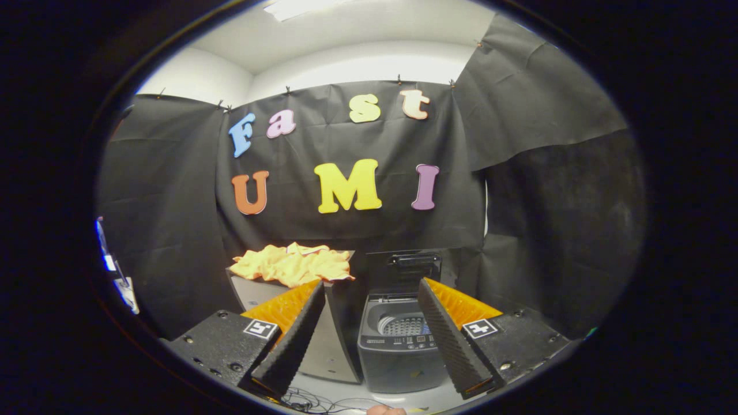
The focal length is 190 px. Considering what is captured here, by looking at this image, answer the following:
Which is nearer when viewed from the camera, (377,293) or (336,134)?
(377,293)

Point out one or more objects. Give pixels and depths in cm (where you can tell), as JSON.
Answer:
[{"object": "drum", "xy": [405, 325], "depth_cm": 57.4}, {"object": "grey box", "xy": [259, 291], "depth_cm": 39.6}, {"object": "orange-yellow cloth", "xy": [293, 264], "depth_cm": 50.1}, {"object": "small grey top-loading washing machine", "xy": [398, 351]}, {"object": "white floor", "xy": [415, 400]}]

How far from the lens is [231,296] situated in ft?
2.940

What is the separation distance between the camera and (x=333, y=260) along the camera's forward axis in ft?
1.820

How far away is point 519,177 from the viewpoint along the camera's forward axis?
0.639 metres

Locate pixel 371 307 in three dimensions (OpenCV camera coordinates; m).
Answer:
(-0.012, 0.424, 0.612)

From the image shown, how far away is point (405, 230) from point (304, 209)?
59.5cm

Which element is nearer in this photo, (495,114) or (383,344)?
(383,344)

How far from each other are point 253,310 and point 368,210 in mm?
954

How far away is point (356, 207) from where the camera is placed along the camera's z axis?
40.29 inches

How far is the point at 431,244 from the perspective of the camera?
41.96 inches

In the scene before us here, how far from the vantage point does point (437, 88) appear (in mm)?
930

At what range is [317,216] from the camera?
3.355 feet

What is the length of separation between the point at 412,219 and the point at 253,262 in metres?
0.841

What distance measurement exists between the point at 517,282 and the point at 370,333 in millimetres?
749

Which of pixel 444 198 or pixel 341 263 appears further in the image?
pixel 444 198

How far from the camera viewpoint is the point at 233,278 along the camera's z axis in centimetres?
39.8

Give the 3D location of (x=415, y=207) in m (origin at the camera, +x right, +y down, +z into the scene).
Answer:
(0.232, -0.017, 1.035)
